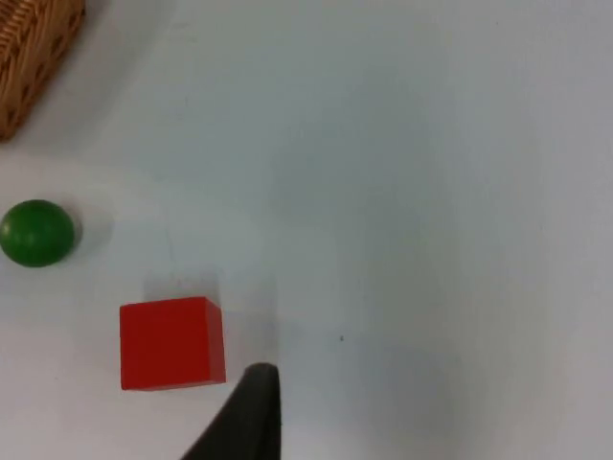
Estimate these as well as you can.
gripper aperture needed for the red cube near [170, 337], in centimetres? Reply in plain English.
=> A grasp on the red cube near [170, 337] requires a jaw opening of about 6.3 cm.
